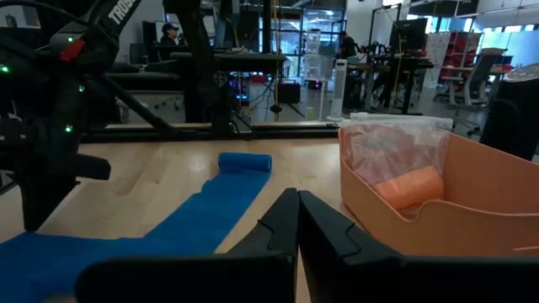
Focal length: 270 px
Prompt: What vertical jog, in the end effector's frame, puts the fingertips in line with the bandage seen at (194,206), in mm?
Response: down: 175 millimeters

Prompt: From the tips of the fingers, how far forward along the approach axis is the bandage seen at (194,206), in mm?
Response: about 276 millimeters

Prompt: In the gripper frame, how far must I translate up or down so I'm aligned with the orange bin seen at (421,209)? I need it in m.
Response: down: 0.086 meters

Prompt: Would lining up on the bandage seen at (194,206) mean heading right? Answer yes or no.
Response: no

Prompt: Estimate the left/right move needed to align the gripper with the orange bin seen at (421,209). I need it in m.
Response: right: 0.131 meters

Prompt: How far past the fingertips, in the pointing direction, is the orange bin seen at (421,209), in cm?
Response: about 12.7 centimeters

